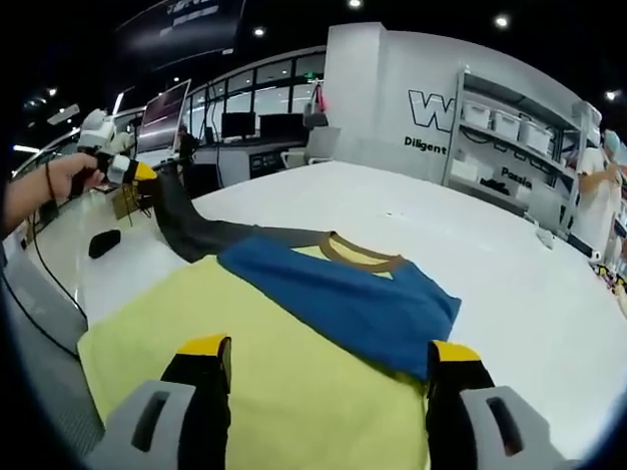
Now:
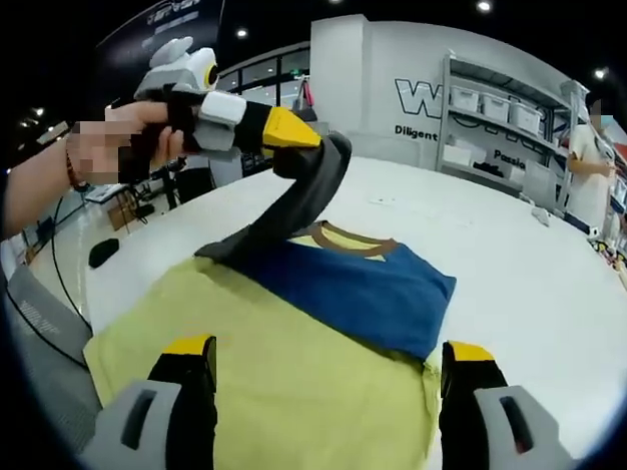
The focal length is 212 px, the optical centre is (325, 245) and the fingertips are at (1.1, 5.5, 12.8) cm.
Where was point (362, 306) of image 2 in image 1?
[368, 323]
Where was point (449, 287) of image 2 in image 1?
[453, 308]
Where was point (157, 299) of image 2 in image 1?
[159, 296]
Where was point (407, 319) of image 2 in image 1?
[411, 340]
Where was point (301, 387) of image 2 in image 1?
[304, 401]
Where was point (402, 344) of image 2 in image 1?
[407, 365]
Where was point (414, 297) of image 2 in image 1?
[419, 317]
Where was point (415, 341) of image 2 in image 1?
[419, 363]
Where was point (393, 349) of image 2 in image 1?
[397, 370]
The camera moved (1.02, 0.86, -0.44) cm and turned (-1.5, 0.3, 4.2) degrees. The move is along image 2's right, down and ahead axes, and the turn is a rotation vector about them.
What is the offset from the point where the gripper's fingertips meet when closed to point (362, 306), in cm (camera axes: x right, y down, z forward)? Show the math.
In image 1: (368, 323)
Lens distortion: too large to triangulate
Depth by eye ≈ 21.4 cm
Right of the camera ≈ 4.0 cm
Down from the camera ≈ 6.4 cm
Offset = (right, down, depth) − fingertips = (4.0, 6.4, 21.4) − (1.1, 5.5, 12.8) = (2.9, 0.9, 8.6) cm
Is that point where the fingertips would close? no
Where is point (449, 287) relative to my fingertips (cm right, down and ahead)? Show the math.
In image 1: (453, 308)
Lens distortion: too large to triangulate
Depth by eye ≈ 23.3 cm
Right of the camera ≈ 15.8 cm
Down from the camera ≈ 5.3 cm
Offset = (right, down, depth) − fingertips = (15.8, 5.3, 23.3) − (1.1, 5.5, 12.8) = (14.7, -0.2, 10.5) cm
Is that point where the fingertips would close? no
